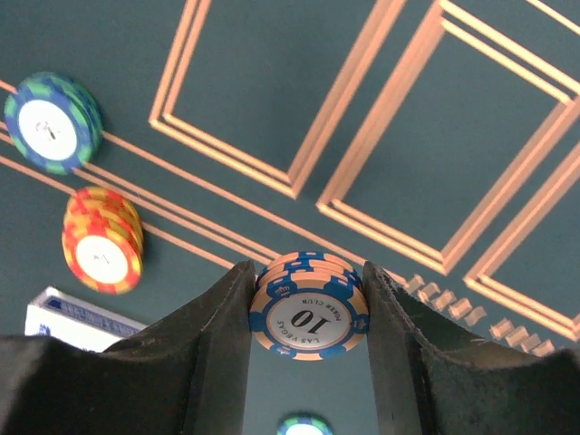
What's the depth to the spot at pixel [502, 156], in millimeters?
Estimated at 179 mm.
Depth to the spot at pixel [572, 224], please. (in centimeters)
About 18.9 cm.
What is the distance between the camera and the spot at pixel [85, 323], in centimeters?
Roughly 23.7 cm.
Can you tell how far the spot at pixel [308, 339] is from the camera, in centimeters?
13.3 cm.
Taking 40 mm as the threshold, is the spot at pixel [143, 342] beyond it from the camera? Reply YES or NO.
YES
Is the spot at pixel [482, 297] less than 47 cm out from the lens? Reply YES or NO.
YES
